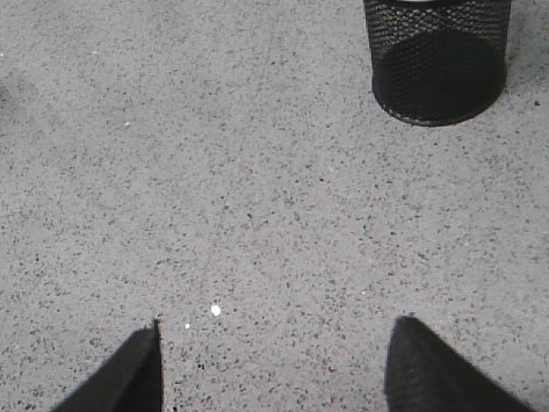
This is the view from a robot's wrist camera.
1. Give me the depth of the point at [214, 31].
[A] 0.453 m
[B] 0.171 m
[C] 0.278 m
[A]
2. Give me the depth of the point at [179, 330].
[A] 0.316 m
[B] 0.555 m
[A]
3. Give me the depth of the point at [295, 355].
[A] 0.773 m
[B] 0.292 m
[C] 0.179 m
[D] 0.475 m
[B]
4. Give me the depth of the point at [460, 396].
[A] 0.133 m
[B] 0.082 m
[B]
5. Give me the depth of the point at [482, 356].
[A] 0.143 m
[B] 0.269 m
[B]
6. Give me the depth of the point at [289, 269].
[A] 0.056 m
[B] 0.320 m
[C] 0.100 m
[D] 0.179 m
[B]
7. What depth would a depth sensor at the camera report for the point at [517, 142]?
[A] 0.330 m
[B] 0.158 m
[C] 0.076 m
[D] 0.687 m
[A]
